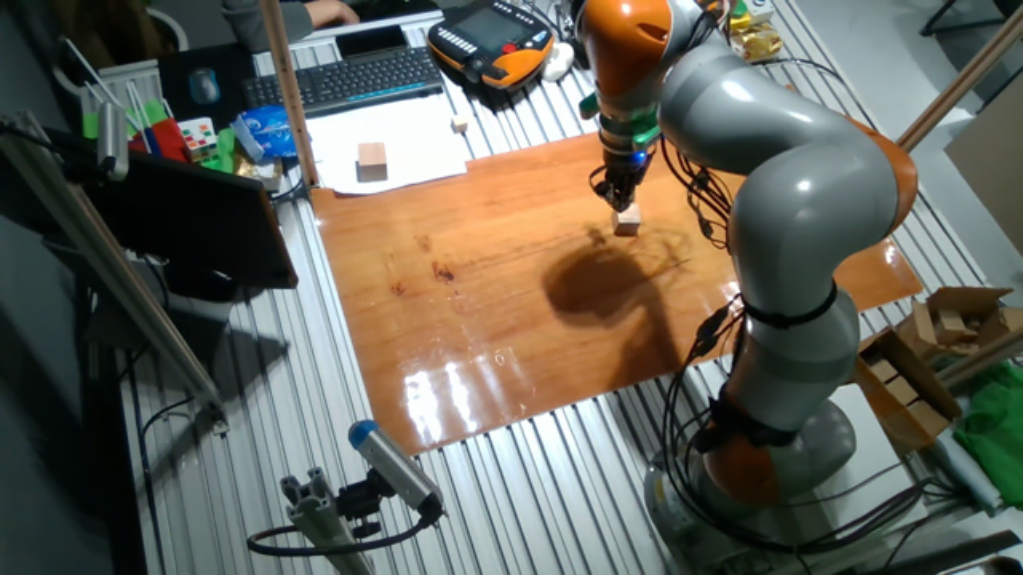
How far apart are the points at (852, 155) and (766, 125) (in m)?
0.118
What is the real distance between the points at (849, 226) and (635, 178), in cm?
55.9
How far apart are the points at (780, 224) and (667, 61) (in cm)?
38.8
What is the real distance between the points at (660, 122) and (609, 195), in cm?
32.6
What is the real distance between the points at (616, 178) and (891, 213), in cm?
53.7
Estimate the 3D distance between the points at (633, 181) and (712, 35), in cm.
35.7
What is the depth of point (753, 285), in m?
0.817
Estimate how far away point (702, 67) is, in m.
0.888
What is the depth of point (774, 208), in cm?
75.2
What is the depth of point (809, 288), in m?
0.790
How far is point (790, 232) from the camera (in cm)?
74.7
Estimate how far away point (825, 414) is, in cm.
99.8
